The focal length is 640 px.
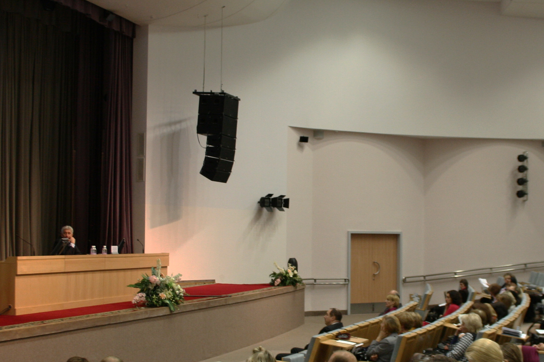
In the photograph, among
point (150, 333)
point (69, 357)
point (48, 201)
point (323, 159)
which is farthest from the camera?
point (323, 159)

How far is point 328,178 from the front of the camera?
1288cm

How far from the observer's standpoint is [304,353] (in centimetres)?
613

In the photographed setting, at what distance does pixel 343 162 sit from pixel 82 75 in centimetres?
508

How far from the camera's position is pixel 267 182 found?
11.9 metres

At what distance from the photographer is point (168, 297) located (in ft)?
24.4

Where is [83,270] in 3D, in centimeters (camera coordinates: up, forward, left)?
(-102, 755, 211)

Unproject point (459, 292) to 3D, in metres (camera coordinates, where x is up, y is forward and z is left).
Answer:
(-1.65, 9.24, -2.78)

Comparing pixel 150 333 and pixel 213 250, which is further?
pixel 213 250

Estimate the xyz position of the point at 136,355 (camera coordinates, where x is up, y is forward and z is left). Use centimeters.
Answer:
(-186, 696, 141)

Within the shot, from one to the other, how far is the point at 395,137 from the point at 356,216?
1.91 meters

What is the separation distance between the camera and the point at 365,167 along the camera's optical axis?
1313 centimetres

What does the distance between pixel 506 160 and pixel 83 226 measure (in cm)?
862

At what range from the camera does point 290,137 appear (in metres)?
12.3

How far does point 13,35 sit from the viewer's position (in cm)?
1031

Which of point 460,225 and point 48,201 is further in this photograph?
point 460,225

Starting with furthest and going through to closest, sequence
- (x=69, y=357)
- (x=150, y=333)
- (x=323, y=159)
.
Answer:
1. (x=323, y=159)
2. (x=150, y=333)
3. (x=69, y=357)

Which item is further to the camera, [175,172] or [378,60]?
[378,60]

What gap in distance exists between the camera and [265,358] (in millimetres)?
4086

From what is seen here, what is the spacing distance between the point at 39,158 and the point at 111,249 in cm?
210

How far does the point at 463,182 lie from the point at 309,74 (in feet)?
13.6

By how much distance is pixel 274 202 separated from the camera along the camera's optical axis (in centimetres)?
1174

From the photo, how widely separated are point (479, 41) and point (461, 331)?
30.7 feet
